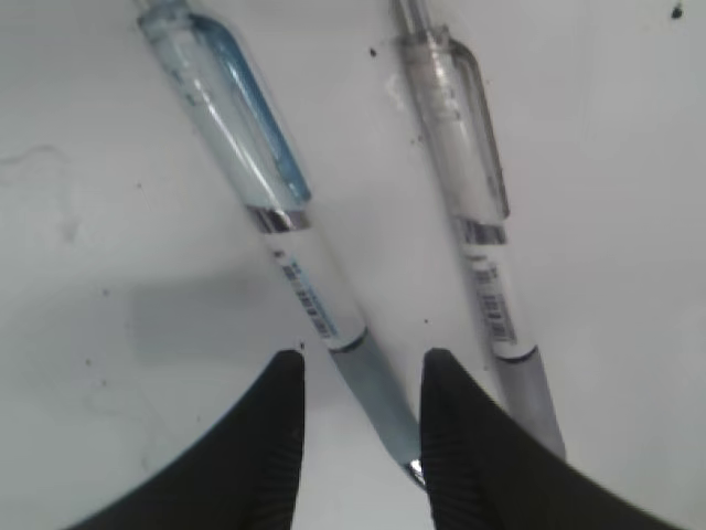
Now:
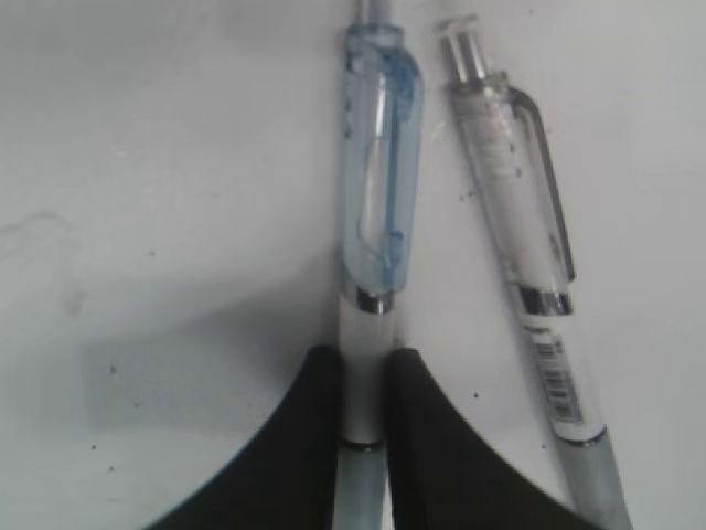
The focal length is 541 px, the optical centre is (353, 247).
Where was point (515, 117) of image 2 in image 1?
[455, 66]
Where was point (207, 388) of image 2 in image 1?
[187, 308]
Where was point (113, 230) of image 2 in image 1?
[101, 162]
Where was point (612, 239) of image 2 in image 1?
[543, 180]
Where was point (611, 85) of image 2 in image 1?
[540, 42]
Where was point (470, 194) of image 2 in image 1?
[419, 139]
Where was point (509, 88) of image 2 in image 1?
[449, 40]
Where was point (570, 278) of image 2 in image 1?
[506, 214]
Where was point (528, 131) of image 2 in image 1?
[468, 80]
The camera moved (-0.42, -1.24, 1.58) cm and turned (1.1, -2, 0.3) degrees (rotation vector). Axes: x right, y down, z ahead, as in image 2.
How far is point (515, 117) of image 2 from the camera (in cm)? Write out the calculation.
In image 1: (455, 66)
Lens distortion: small
With the camera's turn undone = (455, 66) rotated by (-1.1, 2, -0.3) degrees = (473, 76)
Parallax in x = 473 − 515 = -42 px
Pixels from centre = 473 − 353 = 120 px
Depth = (focal length × move right − pixels from centre × move ahead) ÷ parallax = (541 × (-0.42) − 120 × 1.58) ÷ (-42) = (-227.22 − 189.6) ÷ (-42) = -416.82 ÷ (-42) = 9.9 cm
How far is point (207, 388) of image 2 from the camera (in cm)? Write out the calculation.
In image 1: (187, 308)
Lens distortion: small
With the camera's turn undone = (187, 308) rotated by (-1.1, 2, -0.3) degrees = (207, 319)
Parallax in y = 319 − 388 = -69 px
Pixels from centre = 319 − 247 = 72 px
Depth = (focal length × move down − pixels from centre × move ahead) ÷ parallax = (541 × (-1.24) − 72 × 1.58) ÷ (-69) = (-670.84 − 113.76) ÷ (-69) = -784.6 ÷ (-69) = 11.4 cm
